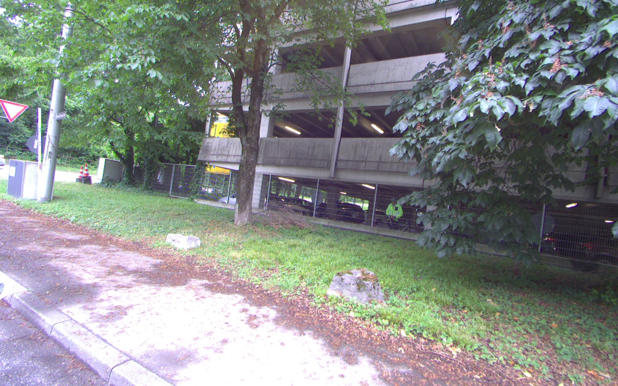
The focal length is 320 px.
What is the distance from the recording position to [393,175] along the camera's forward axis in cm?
1147

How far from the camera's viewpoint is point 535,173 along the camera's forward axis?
4.93 m

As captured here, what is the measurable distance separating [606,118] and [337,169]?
34.3ft

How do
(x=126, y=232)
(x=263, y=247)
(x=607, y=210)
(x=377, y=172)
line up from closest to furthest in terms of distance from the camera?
(x=263, y=247)
(x=126, y=232)
(x=377, y=172)
(x=607, y=210)

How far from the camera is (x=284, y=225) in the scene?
9.63 meters

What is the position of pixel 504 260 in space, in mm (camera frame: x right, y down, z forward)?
(5246, 1541, 8586)

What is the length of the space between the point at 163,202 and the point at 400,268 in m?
11.4

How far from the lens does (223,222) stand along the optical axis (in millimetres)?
9705

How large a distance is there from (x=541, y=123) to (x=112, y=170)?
22.0 metres

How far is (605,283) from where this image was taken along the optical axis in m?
5.78

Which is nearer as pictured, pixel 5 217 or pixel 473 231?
pixel 473 231

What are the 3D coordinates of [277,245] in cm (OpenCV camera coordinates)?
(-72, 92, 696)

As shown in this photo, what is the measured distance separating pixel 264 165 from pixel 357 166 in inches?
188

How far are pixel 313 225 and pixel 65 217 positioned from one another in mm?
6790

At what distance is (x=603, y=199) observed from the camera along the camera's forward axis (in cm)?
842

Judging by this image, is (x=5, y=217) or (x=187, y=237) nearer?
(x=187, y=237)

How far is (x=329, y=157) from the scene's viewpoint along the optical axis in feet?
41.6

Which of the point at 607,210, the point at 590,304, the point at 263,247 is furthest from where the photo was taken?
the point at 607,210

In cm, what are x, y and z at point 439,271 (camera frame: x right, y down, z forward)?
(239, 125, 590)

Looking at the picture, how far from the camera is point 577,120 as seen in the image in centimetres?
224

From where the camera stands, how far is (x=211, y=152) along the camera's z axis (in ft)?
53.8

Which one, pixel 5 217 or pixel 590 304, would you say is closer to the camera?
pixel 590 304

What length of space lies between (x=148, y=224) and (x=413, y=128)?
7.16 metres
